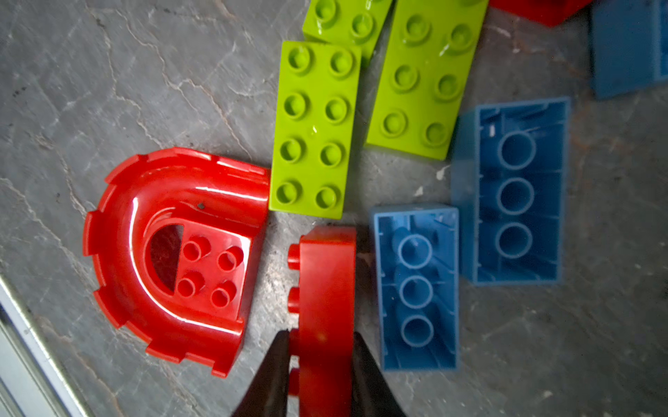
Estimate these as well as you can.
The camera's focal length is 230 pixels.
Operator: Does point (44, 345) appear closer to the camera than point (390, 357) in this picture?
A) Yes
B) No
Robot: B
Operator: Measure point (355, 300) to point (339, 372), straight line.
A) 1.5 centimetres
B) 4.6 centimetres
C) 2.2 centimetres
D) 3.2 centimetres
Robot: B
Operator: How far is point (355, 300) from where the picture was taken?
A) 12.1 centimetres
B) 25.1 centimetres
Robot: A
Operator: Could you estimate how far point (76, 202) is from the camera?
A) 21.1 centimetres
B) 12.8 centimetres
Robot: B
